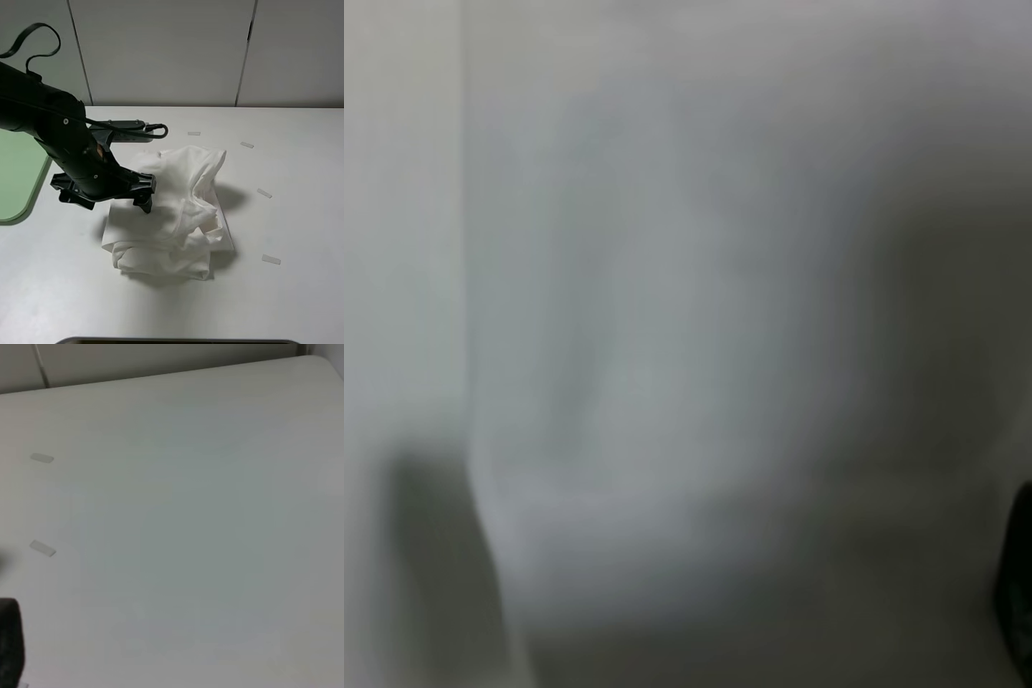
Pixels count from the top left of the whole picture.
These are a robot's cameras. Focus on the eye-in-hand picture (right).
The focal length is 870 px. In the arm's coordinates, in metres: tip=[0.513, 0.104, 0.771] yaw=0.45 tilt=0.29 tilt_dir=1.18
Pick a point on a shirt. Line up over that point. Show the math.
Shirt: pixel (714, 359)
Where the gripper would land: (600, 506)
Gap right in the picture ~ 0.018 m
Gap up in the picture ~ 0.024 m
Picture right, in the arm's axes = (cos(yaw), sin(yaw)) = (cos(0.45), sin(0.45)) = (0.900, 0.435)
Picture up, in the arm's axes = (-sin(yaw), cos(yaw)) = (-0.435, 0.900)
Move = gap right * picture right + gap up * picture up = 0.018 * (0.900, 0.435) + 0.024 * (-0.435, 0.900) = (0.006, 0.029) m
Goal = tip + move = (0.513, 0.104) + (0.006, 0.029) = (0.519, 0.133) m
Distance to move = sqrt(0.006**2 + 0.029**2) = 0.030 m
Already lined up (within 0.02 m)? 0.030 >= 0.02, so no
